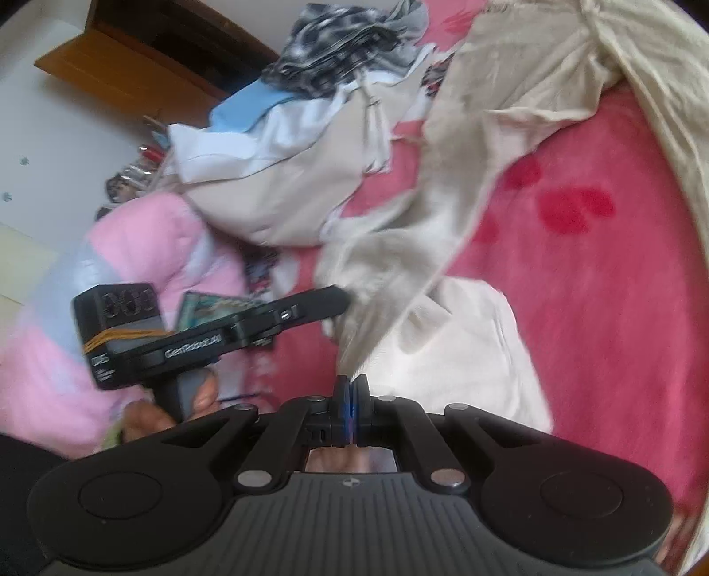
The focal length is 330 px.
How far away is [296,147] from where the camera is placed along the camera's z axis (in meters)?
0.449

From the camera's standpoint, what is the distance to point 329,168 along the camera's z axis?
17.05 inches

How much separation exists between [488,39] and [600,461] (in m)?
0.562

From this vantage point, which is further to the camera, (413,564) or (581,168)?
(581,168)

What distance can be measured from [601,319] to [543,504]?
0.192 m

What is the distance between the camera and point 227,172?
0.447 m

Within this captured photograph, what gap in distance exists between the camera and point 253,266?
0.549 meters

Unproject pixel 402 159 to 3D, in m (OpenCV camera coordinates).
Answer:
(0.064, -0.182, 0.394)

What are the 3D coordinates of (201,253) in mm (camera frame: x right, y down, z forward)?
(-236, -76, 478)

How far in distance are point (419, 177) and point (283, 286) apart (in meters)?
0.239

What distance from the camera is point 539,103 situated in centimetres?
26.7

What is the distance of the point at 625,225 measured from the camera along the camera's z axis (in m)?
0.180

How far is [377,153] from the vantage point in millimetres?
423

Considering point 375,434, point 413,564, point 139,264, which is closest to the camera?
point 413,564

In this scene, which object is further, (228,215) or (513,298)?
(228,215)

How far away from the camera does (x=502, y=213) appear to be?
263 millimetres

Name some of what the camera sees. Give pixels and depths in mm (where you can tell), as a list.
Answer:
- pink quilt (146, 247): 396 mm
- phone (212, 310)

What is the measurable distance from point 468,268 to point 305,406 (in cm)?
21.5
